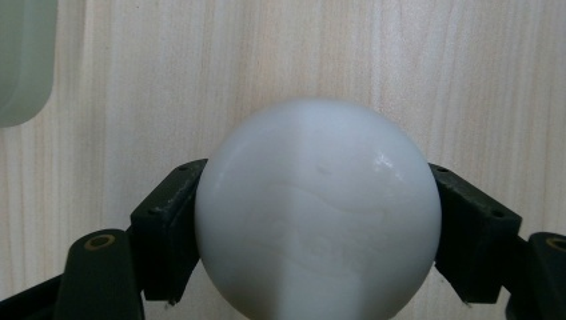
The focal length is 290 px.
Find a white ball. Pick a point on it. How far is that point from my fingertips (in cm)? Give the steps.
Where the fingertips would meet: at (307, 179), depth ~ 11.4 cm
White ball: at (317, 219), depth ~ 6.7 cm
Forward = object depth - fingertip depth = 6.7 - 11.4 = -4.7 cm
Right of the fingertips ~ -0.2 cm
Down from the fingertips ~ 0.6 cm
Straight-line distance = sqrt(forward**2 + right**2 + down**2) = sqrt((-4.7)**2 + (-0.2)**2 + 0.6**2) = 4.7 cm
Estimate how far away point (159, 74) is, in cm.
11.3
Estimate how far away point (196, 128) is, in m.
0.114
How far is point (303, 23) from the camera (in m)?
0.113
